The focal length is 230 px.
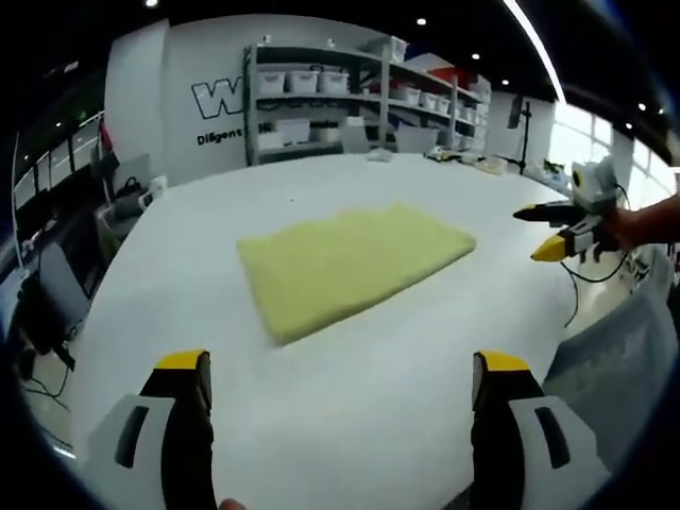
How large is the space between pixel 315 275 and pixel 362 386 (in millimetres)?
158

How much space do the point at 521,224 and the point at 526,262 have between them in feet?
0.749

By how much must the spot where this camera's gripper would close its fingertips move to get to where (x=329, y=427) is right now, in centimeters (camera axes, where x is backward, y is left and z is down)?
(-1.3, 0.9, 8.4)

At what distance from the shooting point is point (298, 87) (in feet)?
5.661

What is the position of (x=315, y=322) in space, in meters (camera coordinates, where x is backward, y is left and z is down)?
(-0.228, 0.031, 0.071)

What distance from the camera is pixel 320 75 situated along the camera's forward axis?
1765 mm

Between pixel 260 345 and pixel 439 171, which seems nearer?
pixel 260 345

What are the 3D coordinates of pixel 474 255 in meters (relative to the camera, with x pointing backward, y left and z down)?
(-0.344, -0.224, 0.001)

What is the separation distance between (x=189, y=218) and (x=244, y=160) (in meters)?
2.221

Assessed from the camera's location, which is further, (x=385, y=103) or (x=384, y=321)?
(x=385, y=103)

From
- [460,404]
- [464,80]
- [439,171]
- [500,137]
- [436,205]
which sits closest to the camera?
[460,404]

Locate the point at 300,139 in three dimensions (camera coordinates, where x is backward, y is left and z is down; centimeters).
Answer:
(-221.1, 48.5, -125.6)

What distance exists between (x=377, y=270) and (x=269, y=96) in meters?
2.088

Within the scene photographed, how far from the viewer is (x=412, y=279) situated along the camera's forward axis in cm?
28.8

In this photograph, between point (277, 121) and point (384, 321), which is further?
point (277, 121)

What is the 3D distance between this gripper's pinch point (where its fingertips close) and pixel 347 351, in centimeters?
8.8

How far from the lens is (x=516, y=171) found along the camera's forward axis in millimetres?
1571

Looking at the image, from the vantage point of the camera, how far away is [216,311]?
0.233m

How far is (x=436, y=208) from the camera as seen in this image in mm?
517

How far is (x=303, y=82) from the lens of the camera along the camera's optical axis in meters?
1.712

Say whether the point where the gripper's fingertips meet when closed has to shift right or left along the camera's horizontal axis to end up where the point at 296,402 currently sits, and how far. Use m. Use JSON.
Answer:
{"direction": "left", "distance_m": 0.037}

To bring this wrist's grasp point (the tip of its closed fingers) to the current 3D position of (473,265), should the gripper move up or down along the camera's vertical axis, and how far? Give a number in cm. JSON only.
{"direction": "up", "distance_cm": 3.4}

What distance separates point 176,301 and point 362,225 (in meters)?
0.335

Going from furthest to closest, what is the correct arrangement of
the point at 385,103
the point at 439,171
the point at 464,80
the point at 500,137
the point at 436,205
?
the point at 500,137, the point at 464,80, the point at 385,103, the point at 439,171, the point at 436,205

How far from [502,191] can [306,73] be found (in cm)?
204.3

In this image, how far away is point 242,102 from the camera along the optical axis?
1.935 metres

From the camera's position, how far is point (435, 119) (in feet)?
10.998
